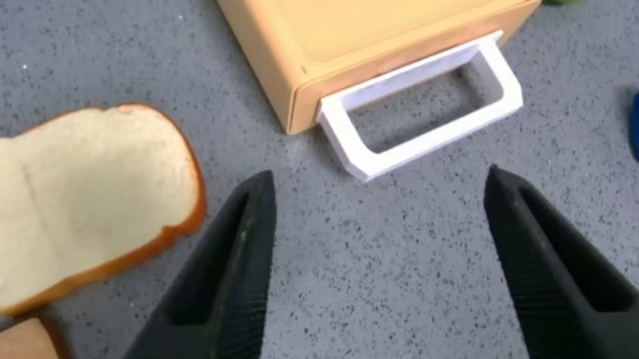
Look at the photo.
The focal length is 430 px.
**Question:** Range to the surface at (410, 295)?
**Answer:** Approx. 296 millimetres.

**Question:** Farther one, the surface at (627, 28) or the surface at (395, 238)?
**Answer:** The surface at (627, 28).

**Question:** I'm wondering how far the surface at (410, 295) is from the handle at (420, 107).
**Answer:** Approx. 148 millimetres.

